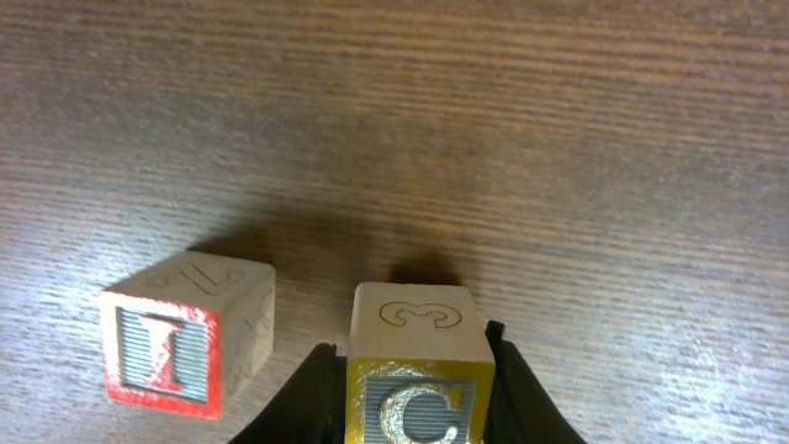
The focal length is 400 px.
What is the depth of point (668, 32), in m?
0.090
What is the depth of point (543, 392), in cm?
6.7
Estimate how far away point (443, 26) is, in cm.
9.6
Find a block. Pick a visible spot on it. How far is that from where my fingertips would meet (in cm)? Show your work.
Where the fingertips would meet: pixel (390, 367), depth ≈ 9.5 cm
Block: pixel (188, 313), depth ≈ 8.9 cm
Ahead = object depth - fingertip depth = 8.9 - 9.5 = -0.6 cm
Right of the fingertips ≈ -4.5 cm
Down from the fingertips ≈ -1.4 cm
Total distance = √(ahead² + right² + down²) = √((-0.6)² + (-4.5)² + (-1.4)²) = 4.8 cm
